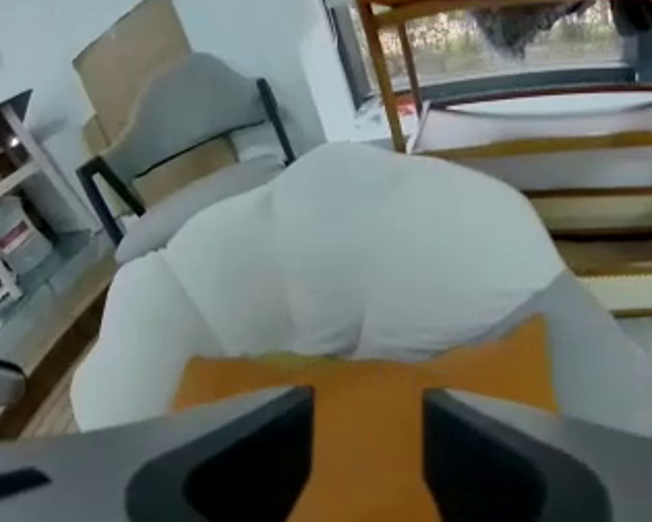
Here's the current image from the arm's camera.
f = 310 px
Query: I want to know how far the spot at pixel (557,104) is from the camera. In centimeters, please. Leave out the unit.
Result: 51.4
Query: From the camera, how far is the spot at pixel (394,177)? In centimeters, please. Leave out the unit.
Result: 43.8
Query: Is it the point located at (580,102) or the spot at pixel (572,179) that's farther from the camera?
Result: spot at pixel (572,179)
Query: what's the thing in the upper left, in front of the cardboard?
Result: It's a grey upholstered chair with a dark frame.
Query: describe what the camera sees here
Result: A gripper is up close to a big puffy white item with an orange piece in front of it, in a room with a grey chair, cardboard, wooden furniture and a window.
Query: How much distance separates the camera from the spot at pixel (373,3)? In centimeters, please. Leave out the unit.
Result: 32.9
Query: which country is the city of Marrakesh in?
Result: Morocco
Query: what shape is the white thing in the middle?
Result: It's a puffy, rounded mound with soft creases.
